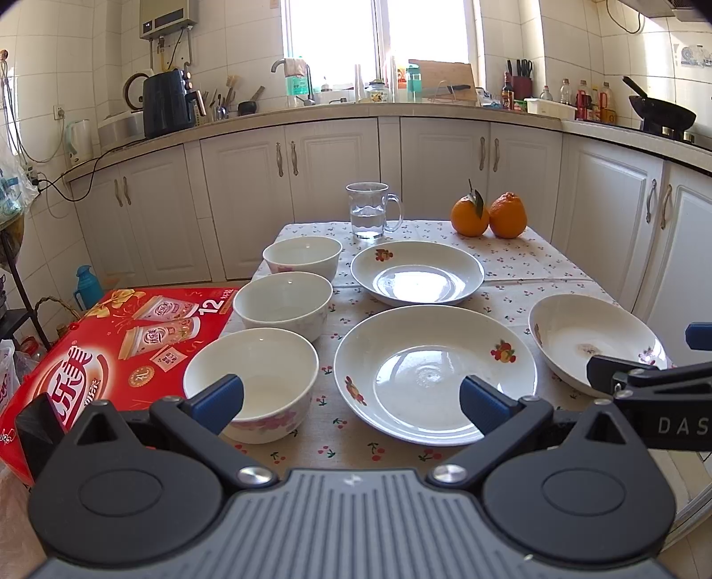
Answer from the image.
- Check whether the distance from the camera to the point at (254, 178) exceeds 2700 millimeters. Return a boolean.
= False
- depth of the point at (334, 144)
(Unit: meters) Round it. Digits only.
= 1.22
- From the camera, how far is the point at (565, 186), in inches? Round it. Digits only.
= 48
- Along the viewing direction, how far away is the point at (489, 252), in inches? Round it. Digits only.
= 22
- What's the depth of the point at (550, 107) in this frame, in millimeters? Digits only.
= 1104
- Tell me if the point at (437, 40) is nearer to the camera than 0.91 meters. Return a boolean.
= False
